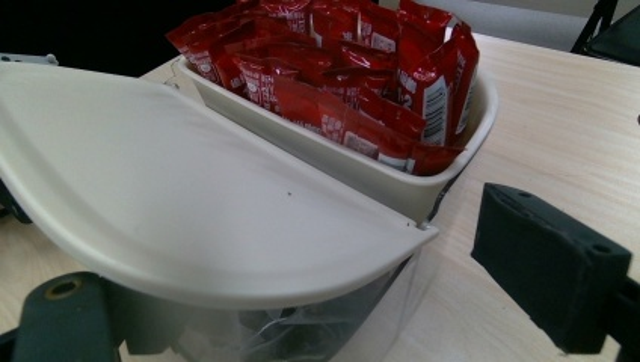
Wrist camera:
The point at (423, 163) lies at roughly 0.106 m from the camera.
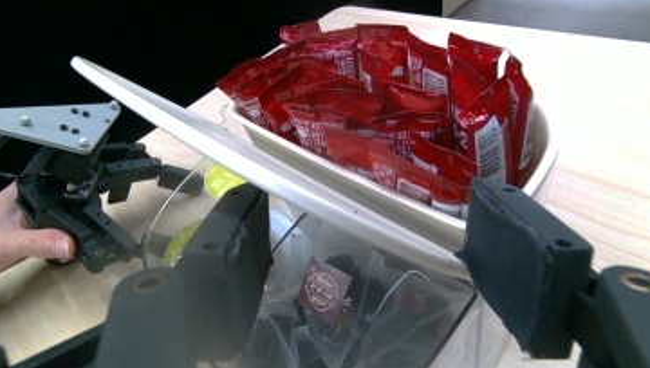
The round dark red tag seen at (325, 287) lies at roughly 0.154 m from the camera.
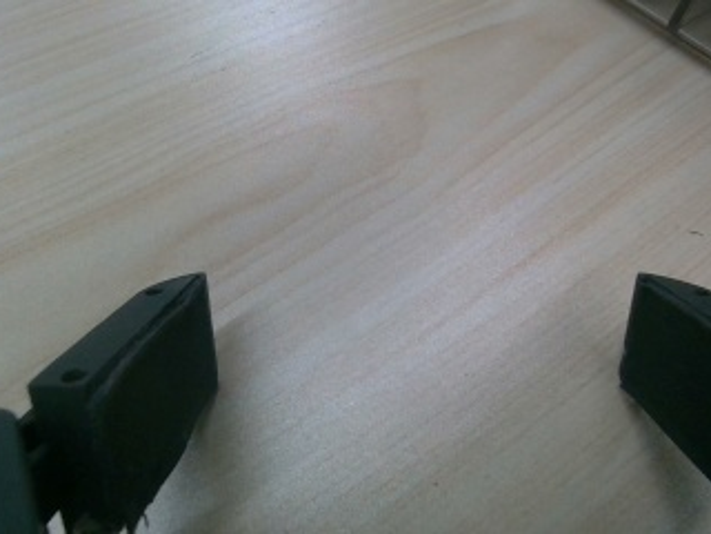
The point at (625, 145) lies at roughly 0.132 m from the camera.
